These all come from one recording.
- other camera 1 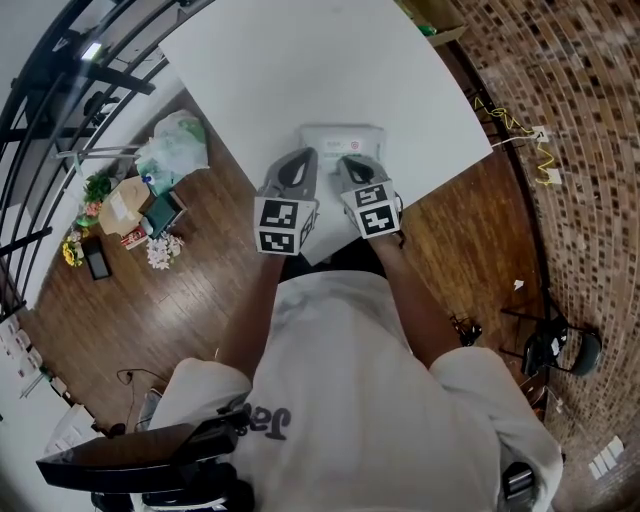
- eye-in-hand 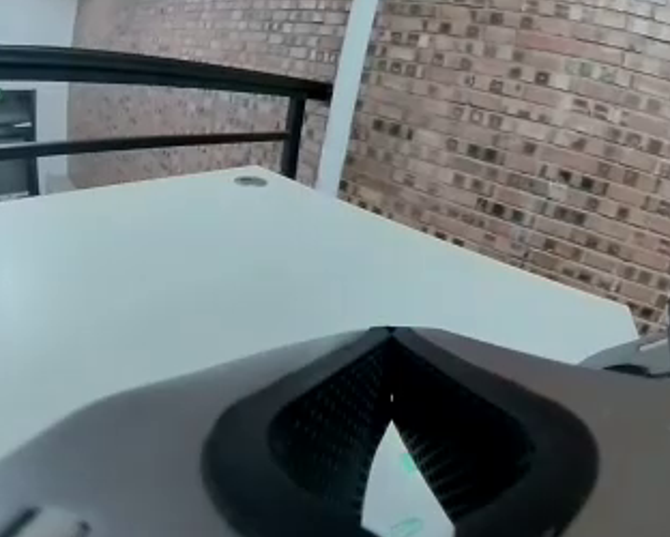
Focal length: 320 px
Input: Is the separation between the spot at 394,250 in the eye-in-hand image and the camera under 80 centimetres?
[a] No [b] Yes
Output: [b]
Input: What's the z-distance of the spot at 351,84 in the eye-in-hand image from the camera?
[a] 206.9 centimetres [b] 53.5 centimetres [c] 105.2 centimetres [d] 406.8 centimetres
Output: [c]
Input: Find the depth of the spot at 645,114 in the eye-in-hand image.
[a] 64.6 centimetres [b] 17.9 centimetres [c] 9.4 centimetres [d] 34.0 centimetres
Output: [a]
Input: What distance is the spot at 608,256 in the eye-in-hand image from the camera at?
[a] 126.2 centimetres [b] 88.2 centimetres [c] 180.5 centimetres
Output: [b]
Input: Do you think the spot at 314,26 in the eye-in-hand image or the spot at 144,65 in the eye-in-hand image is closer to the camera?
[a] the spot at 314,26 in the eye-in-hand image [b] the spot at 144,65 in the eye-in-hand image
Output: [b]
